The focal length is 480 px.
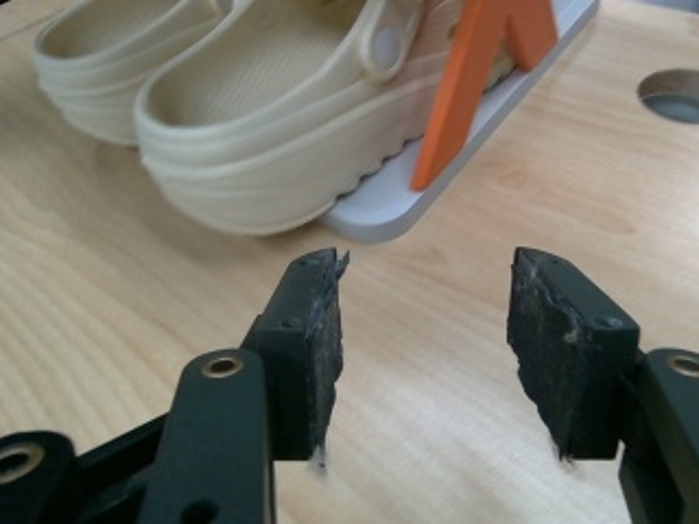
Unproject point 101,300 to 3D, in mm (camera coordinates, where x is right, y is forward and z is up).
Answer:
(-113, 226, -18)

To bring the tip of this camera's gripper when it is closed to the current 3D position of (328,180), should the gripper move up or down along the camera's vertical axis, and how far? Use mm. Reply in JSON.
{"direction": "up", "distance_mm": 41}

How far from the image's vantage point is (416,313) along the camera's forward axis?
0.626ft

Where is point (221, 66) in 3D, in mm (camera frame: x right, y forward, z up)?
(-58, 224, 90)

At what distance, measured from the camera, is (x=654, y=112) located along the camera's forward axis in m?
0.24

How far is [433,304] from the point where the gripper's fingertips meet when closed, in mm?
83

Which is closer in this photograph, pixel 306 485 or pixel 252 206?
pixel 306 485

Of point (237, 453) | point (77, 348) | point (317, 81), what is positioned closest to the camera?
point (237, 453)

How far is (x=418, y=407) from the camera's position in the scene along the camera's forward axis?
0.552 feet

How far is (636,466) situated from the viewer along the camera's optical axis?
0.224 feet

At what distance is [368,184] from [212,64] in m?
0.09

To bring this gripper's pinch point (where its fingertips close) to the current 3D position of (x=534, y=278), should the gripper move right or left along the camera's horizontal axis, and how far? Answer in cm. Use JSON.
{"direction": "right", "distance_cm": 1.8}

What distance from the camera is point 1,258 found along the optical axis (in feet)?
0.84

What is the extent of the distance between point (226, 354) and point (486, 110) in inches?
8.29

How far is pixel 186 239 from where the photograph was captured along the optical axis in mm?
240

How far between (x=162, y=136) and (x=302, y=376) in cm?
13.7

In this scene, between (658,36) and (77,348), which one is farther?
(658,36)

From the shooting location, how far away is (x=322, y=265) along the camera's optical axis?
98mm

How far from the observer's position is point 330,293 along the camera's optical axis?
0.292 feet

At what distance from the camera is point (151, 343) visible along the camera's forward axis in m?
0.21

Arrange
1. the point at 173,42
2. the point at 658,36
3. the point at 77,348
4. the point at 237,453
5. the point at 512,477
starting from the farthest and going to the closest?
1. the point at 658,36
2. the point at 173,42
3. the point at 77,348
4. the point at 512,477
5. the point at 237,453

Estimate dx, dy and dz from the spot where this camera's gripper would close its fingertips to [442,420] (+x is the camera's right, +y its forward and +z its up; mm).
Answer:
(15, 53, -49)

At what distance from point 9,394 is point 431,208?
195 millimetres

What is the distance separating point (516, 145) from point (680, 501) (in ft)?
0.68

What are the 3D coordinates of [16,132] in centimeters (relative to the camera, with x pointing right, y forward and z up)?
(-21.7, 32.8, 8.5)

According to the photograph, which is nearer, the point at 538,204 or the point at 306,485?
the point at 306,485
